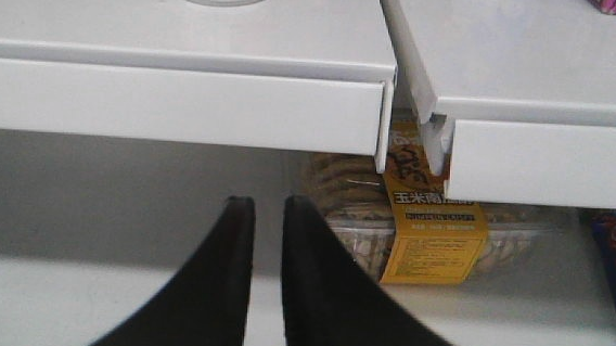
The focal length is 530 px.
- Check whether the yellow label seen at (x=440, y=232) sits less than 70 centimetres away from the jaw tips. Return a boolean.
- True
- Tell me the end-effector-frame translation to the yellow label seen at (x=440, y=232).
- Right 13.5 centimetres, down 17.7 centimetres and forward 25.7 centimetres
